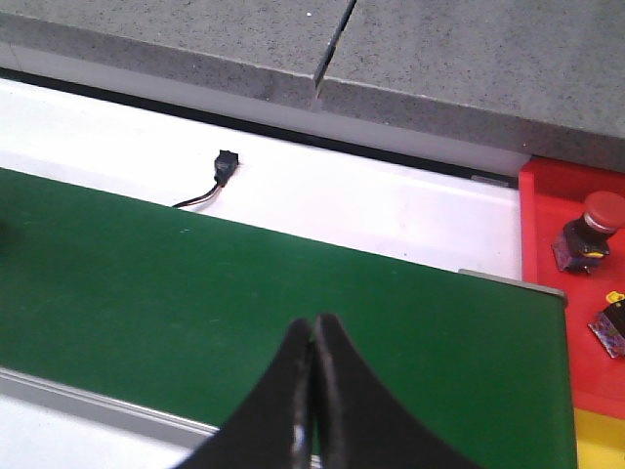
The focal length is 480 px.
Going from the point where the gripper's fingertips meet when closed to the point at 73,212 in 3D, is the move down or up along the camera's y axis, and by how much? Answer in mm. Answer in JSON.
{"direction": "up", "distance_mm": 40}

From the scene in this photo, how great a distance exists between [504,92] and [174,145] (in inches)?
13.41

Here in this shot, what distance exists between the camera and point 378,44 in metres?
0.50

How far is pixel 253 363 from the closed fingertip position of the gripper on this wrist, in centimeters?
20.2

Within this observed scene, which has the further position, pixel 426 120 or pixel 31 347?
pixel 426 120

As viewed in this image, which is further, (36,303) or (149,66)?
(149,66)

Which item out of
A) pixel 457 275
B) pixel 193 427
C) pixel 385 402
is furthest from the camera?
pixel 457 275

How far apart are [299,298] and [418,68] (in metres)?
0.27

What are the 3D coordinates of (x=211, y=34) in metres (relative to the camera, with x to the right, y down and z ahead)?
(-0.100, -0.193, 0.494)

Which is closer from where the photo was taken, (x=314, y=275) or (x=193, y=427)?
(x=193, y=427)

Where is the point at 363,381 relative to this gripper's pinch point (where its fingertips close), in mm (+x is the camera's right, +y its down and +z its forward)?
(6, -5, -34)

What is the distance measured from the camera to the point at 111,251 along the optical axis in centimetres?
35.2

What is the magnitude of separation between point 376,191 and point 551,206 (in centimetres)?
17.7

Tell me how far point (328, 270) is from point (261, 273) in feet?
0.16

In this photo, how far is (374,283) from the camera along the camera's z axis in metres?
0.35

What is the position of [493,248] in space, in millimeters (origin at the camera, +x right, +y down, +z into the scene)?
(175, 24, 458)

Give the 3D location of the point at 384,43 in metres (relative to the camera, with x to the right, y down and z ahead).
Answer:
(0.078, -0.186, 0.501)

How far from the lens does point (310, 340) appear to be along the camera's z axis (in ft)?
0.32

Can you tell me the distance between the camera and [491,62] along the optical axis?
19.22 inches

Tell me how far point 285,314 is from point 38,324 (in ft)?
0.53

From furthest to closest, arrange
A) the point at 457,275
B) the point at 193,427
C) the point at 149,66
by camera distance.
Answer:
the point at 149,66
the point at 457,275
the point at 193,427

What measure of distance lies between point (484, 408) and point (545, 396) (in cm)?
4.1

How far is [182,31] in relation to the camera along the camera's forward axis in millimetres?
495

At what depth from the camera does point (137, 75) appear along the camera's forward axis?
530 mm

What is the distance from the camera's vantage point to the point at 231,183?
0.50m

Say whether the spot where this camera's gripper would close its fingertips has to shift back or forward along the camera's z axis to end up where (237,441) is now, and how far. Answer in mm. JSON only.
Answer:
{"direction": "back", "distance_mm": 51}

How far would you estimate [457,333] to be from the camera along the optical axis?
0.33 meters
